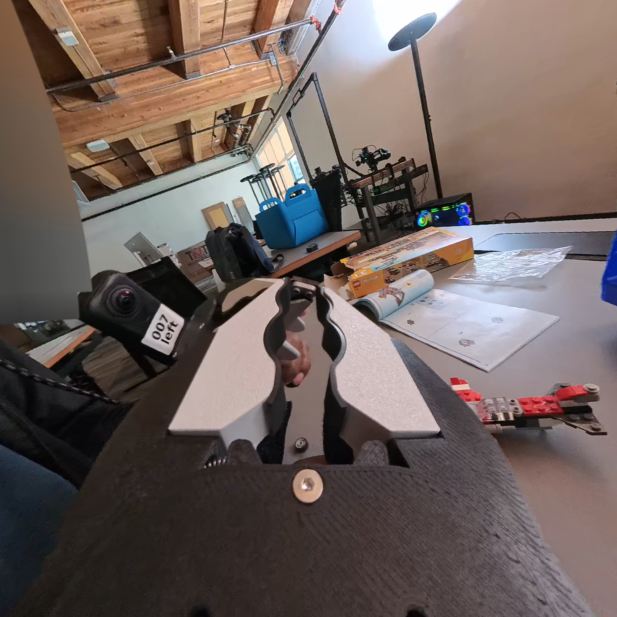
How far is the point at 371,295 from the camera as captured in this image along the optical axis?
46.0 centimetres

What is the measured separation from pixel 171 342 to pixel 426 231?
0.655 meters

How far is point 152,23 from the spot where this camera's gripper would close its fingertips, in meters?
4.848

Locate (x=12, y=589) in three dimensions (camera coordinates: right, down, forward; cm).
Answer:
(-18.7, 17.8, 16.4)

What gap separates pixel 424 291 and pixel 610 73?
2584 mm

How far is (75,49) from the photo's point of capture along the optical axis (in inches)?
104.52

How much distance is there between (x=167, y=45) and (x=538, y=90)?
14.347 feet

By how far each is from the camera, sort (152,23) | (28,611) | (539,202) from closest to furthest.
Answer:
(28,611)
(539,202)
(152,23)

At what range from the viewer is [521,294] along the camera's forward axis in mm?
379

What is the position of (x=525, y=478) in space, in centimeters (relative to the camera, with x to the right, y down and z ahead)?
(16.0, 12.6, 19.1)

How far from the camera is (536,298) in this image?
361 mm

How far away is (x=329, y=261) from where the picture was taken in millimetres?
1380

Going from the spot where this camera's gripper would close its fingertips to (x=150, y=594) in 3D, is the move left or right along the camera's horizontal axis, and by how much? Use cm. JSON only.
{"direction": "left", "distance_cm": 2.2}

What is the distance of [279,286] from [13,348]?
0.362 meters

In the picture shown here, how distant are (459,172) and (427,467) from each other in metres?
3.534

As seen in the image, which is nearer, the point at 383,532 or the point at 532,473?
the point at 383,532

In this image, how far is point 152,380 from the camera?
2.543 m

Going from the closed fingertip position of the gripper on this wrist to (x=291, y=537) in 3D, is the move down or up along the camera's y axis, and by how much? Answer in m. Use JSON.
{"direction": "down", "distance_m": 0.054}

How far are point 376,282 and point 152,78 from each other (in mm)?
5090

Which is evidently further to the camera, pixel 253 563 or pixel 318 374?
pixel 318 374

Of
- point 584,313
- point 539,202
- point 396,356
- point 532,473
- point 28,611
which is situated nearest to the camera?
point 28,611

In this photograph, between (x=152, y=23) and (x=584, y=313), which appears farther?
(x=152, y=23)

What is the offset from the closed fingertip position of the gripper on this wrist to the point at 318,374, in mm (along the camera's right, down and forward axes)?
(16, 115, 240)

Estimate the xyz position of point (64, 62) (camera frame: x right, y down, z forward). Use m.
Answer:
(-2.883, -2.898, 3.054)

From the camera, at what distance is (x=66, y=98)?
3413mm

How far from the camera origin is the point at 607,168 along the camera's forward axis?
1875mm

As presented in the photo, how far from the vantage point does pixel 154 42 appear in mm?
3351
